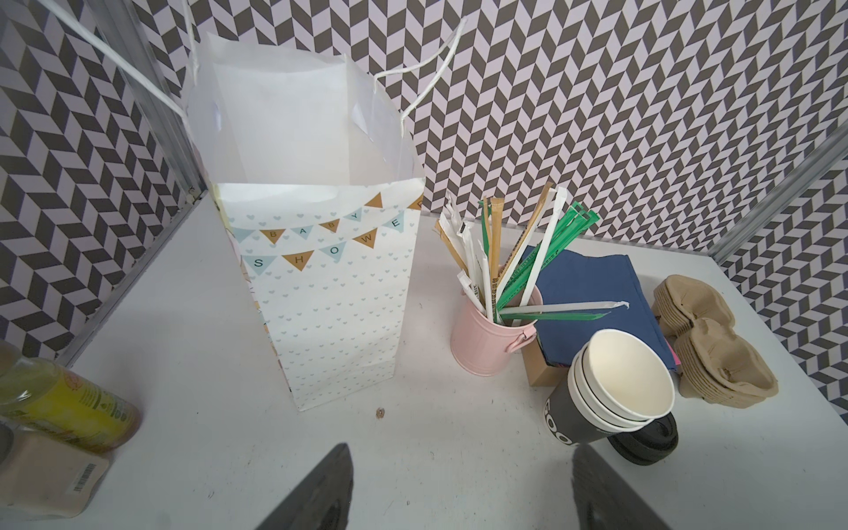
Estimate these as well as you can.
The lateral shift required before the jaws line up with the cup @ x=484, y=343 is 1.6 inches right.
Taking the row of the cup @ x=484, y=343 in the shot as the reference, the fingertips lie below it.
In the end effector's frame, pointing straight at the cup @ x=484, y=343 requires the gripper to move down.
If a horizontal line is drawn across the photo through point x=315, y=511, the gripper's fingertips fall above it.
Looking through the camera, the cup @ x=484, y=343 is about 14.1 inches away.
